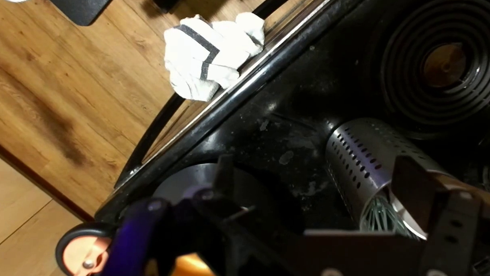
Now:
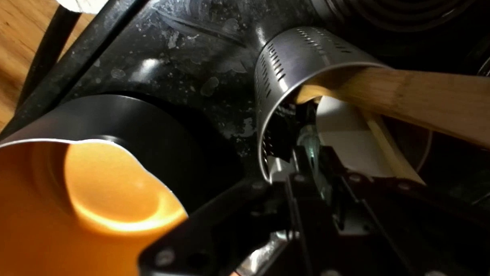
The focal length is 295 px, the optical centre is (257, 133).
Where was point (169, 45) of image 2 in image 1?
[261, 128]
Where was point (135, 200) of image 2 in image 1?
hidden
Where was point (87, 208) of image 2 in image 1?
hidden
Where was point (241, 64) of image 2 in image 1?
[311, 142]
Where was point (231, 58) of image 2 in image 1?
[304, 138]
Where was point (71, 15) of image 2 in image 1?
[180, 99]
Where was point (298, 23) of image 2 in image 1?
[356, 116]
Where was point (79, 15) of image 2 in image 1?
[185, 98]
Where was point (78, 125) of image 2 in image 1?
hidden
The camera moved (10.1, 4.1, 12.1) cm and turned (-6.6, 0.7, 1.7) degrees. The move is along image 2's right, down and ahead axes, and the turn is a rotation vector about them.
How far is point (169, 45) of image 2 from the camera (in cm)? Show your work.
Match in image 1: (261, 128)
Lens distortion: small
Without the rotation = (261, 128) rotated by (6.6, -0.7, -1.7) degrees = (257, 94)
Disparity in x = 257 - 169 = 88 px
Pixels from centre = 257 - 257 = 0 px
Depth = (focal length * move right - pixels from centre * move ahead) / disparity = (295 * 10.1 - 0 * 12.1) / 88 = (2979.5 - 0) / 88 = 2979.5 / 88 = 33.9 cm
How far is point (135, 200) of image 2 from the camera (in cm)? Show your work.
Match in image 1: hidden, so can't triangulate
Depth ~ 42.0 cm
